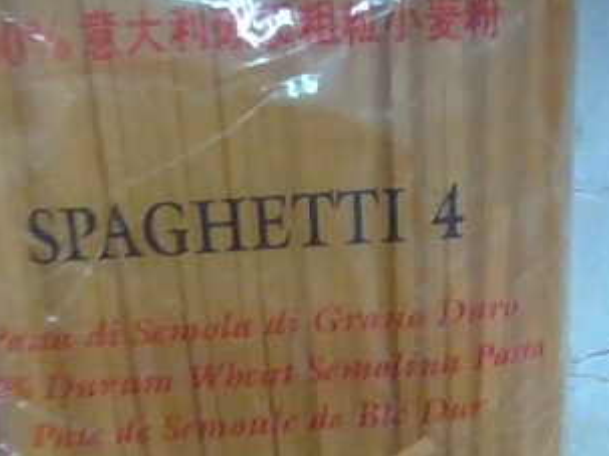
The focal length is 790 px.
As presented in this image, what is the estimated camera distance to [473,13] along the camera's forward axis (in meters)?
0.080

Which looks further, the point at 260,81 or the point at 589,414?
the point at 589,414

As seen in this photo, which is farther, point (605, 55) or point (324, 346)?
point (605, 55)

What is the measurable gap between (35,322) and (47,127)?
0.020 metres

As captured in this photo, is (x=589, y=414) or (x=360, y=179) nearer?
(x=360, y=179)

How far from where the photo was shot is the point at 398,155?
0.267 ft

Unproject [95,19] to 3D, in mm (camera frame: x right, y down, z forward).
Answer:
(-20, -20, 79)

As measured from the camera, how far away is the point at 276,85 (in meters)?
0.080

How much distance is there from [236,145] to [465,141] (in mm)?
23

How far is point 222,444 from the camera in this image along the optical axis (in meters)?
0.084

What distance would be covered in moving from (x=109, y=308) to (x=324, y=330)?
23mm

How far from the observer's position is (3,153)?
0.264 ft

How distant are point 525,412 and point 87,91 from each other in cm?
5.8

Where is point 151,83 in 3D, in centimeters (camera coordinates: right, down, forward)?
(-1.5, -1.4, 7.9)

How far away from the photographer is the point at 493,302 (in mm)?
85

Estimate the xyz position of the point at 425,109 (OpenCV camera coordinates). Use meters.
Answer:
(0.012, -0.012, 0.081)

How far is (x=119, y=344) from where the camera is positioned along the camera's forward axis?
8.2 centimetres

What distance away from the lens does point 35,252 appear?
80 millimetres

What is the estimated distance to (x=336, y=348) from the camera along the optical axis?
0.275 feet
